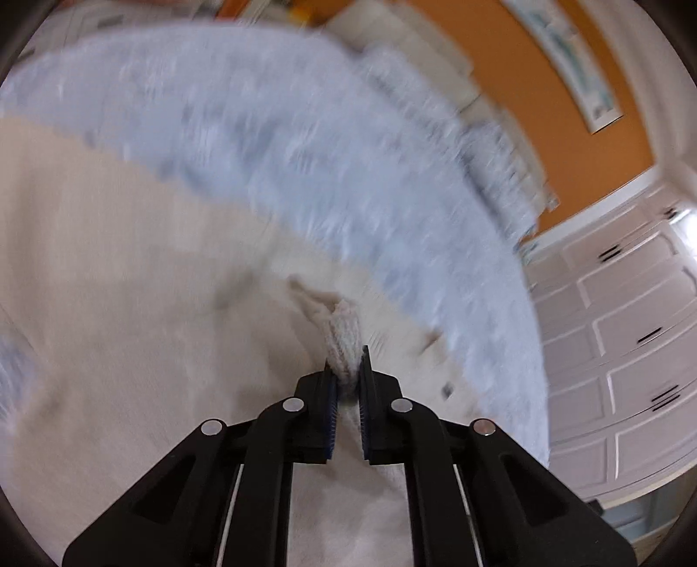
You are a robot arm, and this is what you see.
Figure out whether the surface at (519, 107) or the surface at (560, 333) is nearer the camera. The surface at (519, 107) is the nearer one.
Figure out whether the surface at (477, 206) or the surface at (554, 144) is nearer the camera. The surface at (477, 206) is the nearer one.
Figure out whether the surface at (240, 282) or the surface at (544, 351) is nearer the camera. The surface at (240, 282) is the nearer one.
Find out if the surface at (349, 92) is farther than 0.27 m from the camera yes
